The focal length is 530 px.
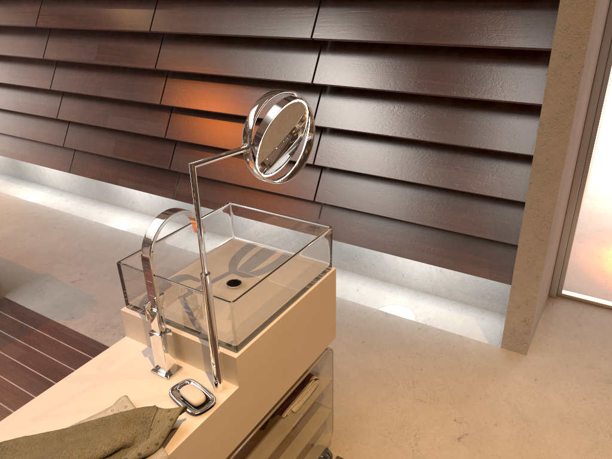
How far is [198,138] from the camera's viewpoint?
9.46 feet

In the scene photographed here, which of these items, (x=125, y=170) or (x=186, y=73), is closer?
(x=186, y=73)

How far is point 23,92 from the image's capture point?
12.1 ft

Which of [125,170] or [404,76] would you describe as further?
[125,170]

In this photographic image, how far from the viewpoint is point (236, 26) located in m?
2.48

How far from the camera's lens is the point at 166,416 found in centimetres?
98

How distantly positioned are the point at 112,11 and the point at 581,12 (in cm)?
237

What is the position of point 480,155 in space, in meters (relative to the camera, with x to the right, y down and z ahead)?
(0.71, -0.30, 2.16)

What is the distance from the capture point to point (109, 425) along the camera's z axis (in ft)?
3.21

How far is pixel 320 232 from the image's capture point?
1.38 meters

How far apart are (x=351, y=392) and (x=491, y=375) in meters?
0.55

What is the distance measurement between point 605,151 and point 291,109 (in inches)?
67.2

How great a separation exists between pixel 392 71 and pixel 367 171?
449mm

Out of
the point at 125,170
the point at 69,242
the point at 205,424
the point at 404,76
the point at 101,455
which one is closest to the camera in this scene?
the point at 101,455

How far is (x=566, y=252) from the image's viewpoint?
94.7 inches

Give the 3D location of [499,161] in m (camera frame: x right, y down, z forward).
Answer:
(0.78, -0.27, 2.12)

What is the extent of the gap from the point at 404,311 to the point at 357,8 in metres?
1.38

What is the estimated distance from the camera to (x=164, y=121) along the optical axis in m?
3.01

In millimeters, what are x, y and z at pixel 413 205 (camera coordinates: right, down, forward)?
(482, -108, 2367)

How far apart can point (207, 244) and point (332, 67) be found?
3.95 ft

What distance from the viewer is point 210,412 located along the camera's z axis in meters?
1.06

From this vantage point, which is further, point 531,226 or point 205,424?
point 531,226

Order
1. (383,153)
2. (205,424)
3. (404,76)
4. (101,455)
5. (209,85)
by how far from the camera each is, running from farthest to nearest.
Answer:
(209,85) → (383,153) → (404,76) → (205,424) → (101,455)
